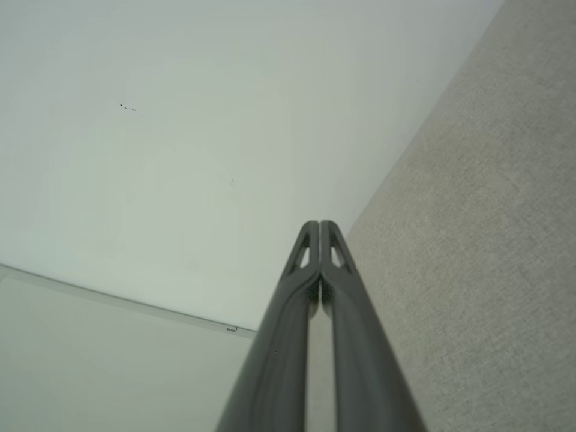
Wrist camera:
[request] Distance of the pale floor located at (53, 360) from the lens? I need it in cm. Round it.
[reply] 73 cm
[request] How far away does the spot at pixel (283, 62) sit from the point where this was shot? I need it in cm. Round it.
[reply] 53 cm
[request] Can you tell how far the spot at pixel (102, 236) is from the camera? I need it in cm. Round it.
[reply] 80 cm
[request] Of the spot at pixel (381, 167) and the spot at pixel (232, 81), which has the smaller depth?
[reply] the spot at pixel (232, 81)
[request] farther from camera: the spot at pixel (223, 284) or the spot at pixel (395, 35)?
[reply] the spot at pixel (223, 284)
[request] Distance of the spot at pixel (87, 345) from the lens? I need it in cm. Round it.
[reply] 79 cm
